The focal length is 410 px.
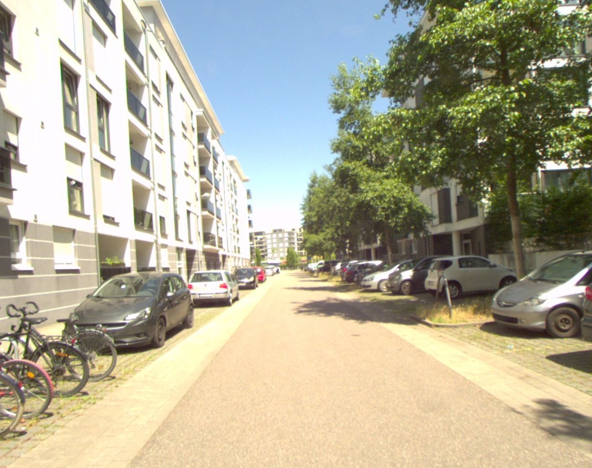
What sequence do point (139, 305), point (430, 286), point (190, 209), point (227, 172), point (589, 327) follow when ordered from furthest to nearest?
1. point (227, 172)
2. point (190, 209)
3. point (430, 286)
4. point (139, 305)
5. point (589, 327)

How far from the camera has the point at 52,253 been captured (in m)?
12.6

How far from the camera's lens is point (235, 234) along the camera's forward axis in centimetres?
5482

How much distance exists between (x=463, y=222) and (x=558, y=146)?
17972 mm

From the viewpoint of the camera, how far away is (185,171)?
30.0 metres

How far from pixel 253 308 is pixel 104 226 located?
6609mm

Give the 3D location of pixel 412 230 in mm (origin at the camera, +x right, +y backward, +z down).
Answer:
(6087, -21977, -145)

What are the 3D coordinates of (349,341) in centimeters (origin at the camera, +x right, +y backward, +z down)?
(113, -875, 231)

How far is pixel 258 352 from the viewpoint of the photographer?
7758 millimetres

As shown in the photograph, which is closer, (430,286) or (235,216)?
(430,286)

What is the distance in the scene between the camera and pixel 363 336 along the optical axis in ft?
30.0

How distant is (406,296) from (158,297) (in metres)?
11.3

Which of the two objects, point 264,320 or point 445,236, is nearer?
point 264,320

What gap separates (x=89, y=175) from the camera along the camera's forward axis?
15.2m

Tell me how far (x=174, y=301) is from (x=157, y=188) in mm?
16103

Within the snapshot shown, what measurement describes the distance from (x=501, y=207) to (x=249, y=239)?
56.4m

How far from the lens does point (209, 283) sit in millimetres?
15333

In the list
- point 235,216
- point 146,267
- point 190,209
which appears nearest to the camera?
point 146,267

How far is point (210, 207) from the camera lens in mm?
35619

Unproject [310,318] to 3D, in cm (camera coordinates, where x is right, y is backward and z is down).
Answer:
(40, -1242, 259)

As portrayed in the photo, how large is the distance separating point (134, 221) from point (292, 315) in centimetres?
999

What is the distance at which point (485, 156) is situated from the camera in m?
9.48

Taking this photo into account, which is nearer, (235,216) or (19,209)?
(19,209)
